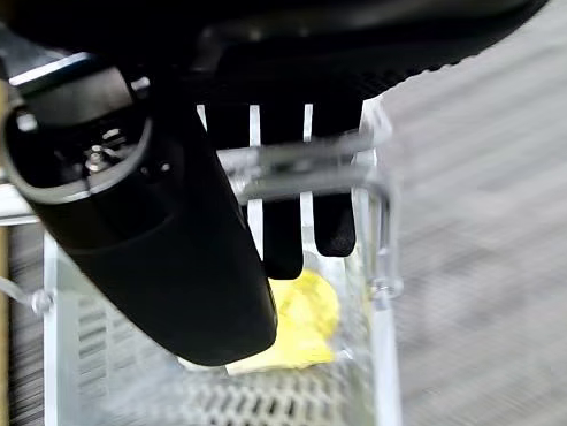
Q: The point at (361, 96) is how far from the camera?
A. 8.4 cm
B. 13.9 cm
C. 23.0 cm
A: A. 8.4 cm
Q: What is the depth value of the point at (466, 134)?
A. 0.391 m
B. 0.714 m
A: B. 0.714 m
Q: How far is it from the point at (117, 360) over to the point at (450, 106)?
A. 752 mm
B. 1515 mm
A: A. 752 mm
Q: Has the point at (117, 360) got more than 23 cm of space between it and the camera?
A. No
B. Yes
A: B. Yes
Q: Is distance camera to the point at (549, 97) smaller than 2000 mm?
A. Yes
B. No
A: A. Yes
